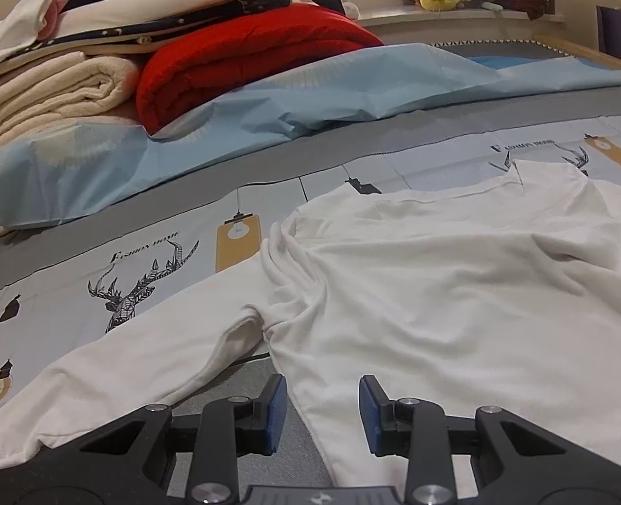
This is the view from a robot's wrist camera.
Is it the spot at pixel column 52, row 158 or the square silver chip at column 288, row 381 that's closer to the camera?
not in view
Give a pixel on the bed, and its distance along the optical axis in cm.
column 81, row 266, 54.9 cm
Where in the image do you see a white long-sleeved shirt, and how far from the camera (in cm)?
column 460, row 298, 30.9 cm
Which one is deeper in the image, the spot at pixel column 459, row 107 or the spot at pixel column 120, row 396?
spot at pixel column 459, row 107
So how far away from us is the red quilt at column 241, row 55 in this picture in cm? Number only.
70.2
